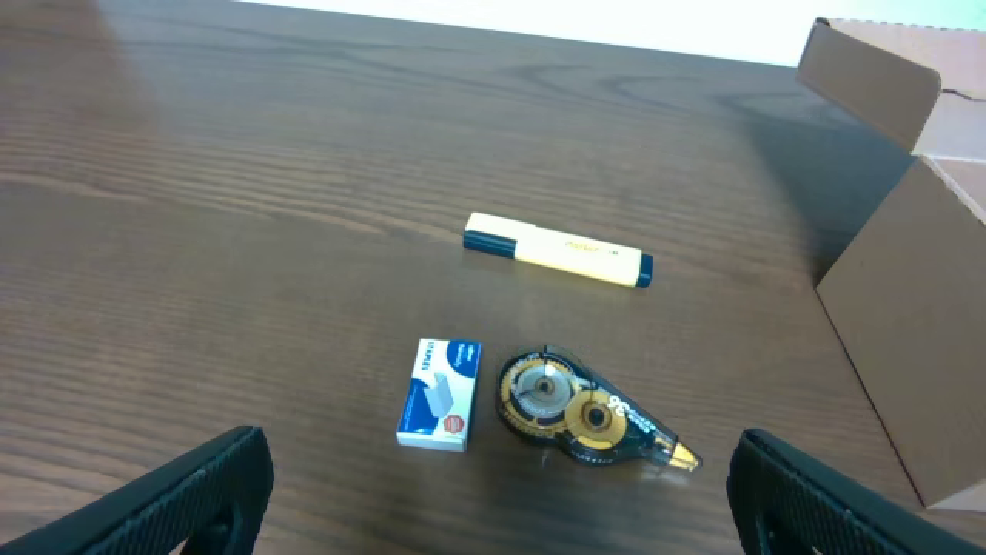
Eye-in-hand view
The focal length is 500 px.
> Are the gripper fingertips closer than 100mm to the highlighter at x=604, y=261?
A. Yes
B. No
B
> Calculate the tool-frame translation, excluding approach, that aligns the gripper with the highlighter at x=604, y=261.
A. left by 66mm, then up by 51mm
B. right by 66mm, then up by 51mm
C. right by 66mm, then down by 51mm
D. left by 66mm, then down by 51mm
C
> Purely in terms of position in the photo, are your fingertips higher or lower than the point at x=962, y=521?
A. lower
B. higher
B
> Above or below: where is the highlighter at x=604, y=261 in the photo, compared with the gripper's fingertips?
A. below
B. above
B
